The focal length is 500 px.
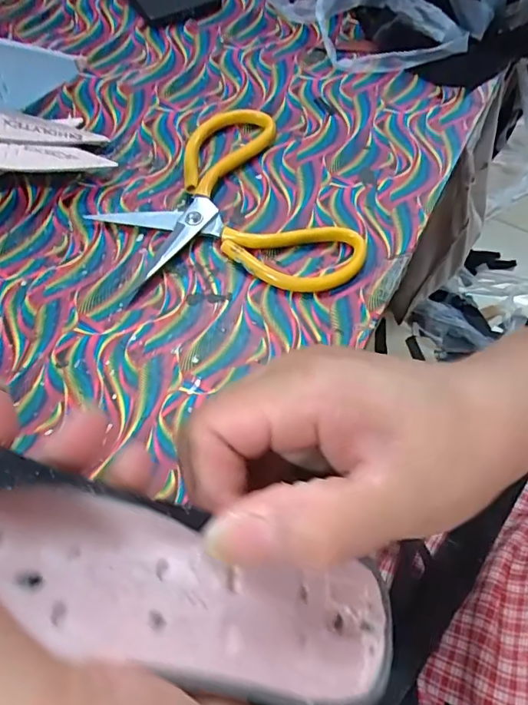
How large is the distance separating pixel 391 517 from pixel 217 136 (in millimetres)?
351

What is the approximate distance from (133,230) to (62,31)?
0.253 meters

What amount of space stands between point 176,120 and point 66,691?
40.9 centimetres

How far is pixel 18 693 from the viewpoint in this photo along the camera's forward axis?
0.093m

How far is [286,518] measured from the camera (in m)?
0.135

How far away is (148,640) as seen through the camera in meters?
0.125

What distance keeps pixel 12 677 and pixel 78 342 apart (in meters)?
0.245

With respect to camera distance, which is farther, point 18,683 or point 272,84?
point 272,84

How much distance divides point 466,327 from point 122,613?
108.9 centimetres

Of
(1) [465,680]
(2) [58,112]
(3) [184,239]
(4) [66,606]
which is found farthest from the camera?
(2) [58,112]

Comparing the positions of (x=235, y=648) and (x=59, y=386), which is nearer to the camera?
(x=235, y=648)

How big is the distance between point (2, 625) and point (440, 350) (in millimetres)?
1081

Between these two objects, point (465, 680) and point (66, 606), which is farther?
point (465, 680)

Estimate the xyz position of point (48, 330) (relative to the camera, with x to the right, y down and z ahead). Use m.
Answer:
(-0.139, -0.014, 0.322)

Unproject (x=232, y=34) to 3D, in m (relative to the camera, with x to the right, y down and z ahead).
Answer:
(-0.030, -0.296, 0.465)

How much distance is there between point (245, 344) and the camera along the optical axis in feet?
1.057

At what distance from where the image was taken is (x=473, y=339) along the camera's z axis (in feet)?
3.614

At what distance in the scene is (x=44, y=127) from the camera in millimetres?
380

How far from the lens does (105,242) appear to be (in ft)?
1.165

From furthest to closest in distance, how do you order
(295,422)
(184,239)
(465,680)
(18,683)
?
1. (184,239)
2. (465,680)
3. (295,422)
4. (18,683)

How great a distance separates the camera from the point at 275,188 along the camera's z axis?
1.255 feet

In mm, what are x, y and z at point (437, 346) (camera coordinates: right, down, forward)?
(381, -13, 1096)

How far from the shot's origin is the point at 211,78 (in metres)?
0.436
